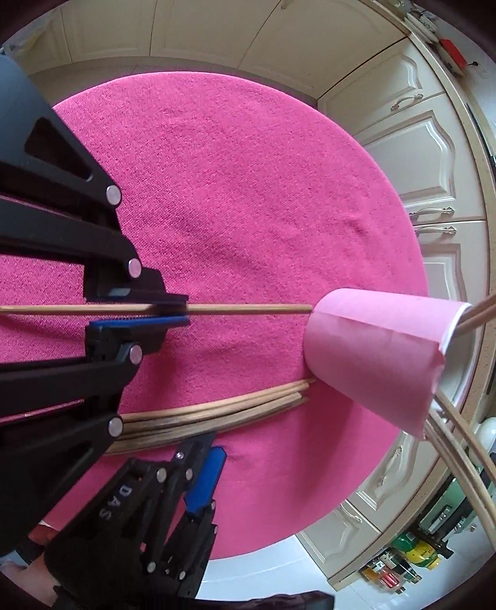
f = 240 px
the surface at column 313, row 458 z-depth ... 200 millimetres
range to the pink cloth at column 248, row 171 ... 144 millimetres
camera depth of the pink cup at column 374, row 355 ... 109 millimetres
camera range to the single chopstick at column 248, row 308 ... 137 millimetres
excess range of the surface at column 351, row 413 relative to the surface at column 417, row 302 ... 105 millimetres
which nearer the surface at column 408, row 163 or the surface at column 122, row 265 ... the surface at column 122, row 265
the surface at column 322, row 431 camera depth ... 196 millimetres
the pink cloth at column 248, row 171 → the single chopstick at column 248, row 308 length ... 95 millimetres
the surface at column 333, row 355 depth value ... 142 millimetres
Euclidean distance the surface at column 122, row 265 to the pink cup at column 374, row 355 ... 124 millimetres
